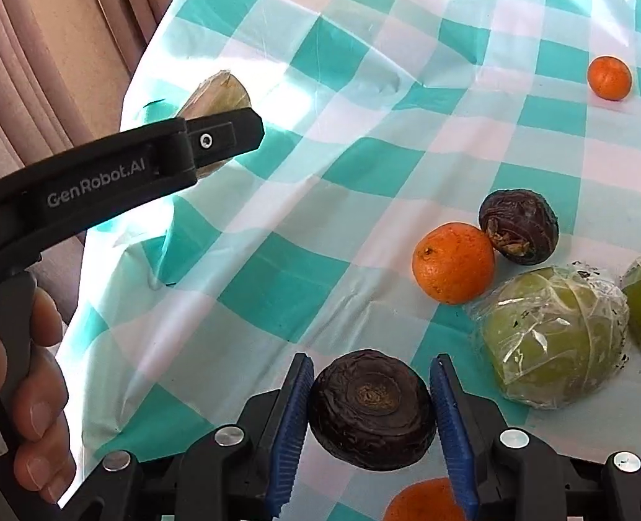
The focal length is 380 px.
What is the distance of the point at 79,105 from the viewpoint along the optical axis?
571 millimetres

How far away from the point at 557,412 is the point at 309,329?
123 mm

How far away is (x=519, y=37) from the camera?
1.048 feet

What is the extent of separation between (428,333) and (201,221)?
0.581ft

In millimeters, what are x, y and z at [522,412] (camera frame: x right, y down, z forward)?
(79, 61, 128)

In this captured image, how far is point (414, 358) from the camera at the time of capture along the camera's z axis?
0.530ft

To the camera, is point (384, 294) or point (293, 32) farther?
point (293, 32)

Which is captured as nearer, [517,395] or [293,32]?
[517,395]

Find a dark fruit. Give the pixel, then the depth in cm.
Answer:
[372, 409], 10.4 cm

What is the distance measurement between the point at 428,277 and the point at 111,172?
12.7 centimetres

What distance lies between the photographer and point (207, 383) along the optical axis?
0.18 m

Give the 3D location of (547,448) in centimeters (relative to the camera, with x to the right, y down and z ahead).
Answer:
(4.7, 4.0, 6.3)

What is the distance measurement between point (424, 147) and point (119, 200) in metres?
0.23

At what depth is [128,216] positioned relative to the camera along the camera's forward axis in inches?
11.58

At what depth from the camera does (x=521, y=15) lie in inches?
12.58

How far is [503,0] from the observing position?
32.7 centimetres

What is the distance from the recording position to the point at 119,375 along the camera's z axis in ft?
0.60
